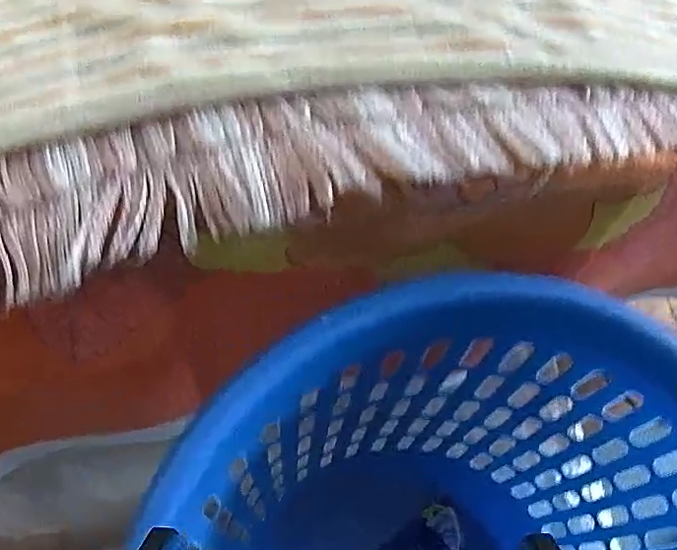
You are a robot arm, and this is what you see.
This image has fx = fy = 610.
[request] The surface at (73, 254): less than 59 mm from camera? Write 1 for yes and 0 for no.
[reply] 0
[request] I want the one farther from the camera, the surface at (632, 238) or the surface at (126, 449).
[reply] I think the surface at (126, 449).
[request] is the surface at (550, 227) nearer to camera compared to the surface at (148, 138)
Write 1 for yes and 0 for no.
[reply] 0
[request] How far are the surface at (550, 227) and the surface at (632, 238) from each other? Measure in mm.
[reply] Just about 54 mm.
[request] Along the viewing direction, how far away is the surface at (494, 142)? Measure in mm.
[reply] Approximately 166 mm.
